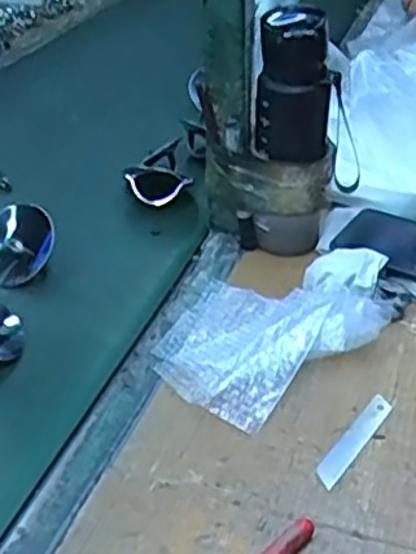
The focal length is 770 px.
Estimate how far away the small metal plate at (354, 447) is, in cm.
57.6
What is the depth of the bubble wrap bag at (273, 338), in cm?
67.5
